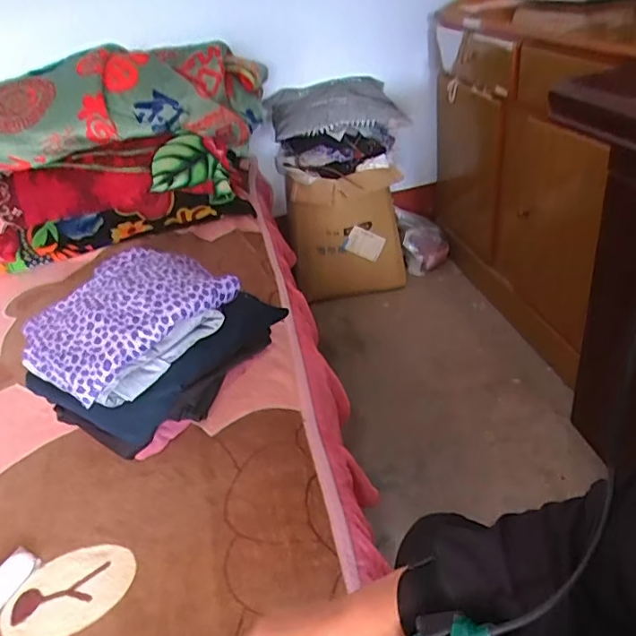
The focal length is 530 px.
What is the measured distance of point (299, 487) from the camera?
0.646 meters

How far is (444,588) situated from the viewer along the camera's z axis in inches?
14.48

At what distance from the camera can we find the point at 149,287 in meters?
0.723

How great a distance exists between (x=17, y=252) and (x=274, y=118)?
68.7 centimetres

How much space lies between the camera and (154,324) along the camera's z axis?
66.8cm

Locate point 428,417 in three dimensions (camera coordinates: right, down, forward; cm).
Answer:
(25.0, 22.6, 120.5)

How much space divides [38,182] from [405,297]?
0.982 m

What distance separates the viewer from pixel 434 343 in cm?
142.3

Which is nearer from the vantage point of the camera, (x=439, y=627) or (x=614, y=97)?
(x=439, y=627)

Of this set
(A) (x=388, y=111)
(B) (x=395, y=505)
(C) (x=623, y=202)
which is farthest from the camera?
(A) (x=388, y=111)

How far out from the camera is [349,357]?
143.4 centimetres

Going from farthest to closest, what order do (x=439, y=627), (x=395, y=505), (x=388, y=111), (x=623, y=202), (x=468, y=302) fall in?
(x=468, y=302) → (x=388, y=111) → (x=395, y=505) → (x=623, y=202) → (x=439, y=627)

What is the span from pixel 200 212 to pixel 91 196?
22.8 centimetres

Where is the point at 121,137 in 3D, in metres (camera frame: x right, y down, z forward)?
(-0.408, -0.375, 1.106)

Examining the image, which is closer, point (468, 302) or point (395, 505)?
point (395, 505)

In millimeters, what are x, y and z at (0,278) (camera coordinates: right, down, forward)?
(-702, -88, 1179)

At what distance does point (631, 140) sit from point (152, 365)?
0.623 meters

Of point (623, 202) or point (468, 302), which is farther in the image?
point (468, 302)

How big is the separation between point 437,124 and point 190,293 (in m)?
1.176

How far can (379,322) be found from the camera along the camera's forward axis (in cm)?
151.2

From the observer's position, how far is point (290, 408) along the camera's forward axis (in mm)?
776

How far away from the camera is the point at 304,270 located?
5.084 ft

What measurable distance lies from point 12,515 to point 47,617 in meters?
0.168
